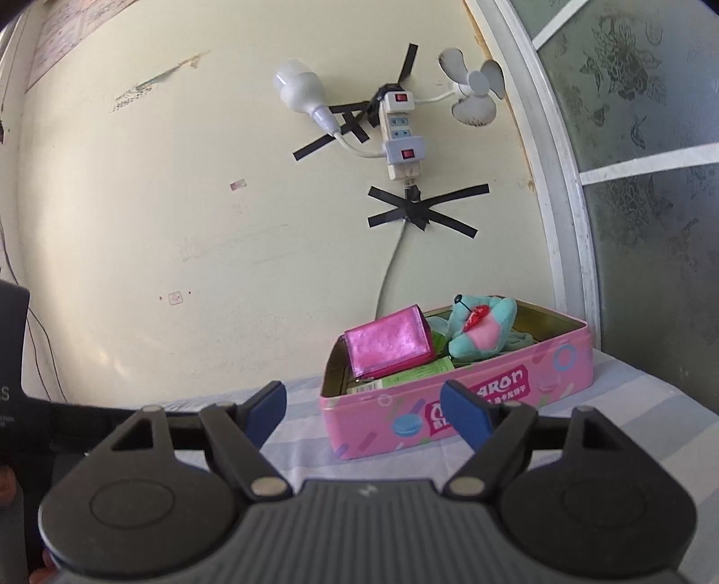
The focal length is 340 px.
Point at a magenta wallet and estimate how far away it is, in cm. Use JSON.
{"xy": [389, 348], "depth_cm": 38.7}
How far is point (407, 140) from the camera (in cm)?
49.2
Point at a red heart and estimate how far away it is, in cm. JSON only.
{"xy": [475, 319], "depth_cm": 37.3}
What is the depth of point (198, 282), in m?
0.597
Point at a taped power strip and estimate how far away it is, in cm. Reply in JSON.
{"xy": [400, 135], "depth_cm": 51.4}
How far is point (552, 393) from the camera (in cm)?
30.8
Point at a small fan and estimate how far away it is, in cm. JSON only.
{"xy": [477, 92], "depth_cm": 39.5}
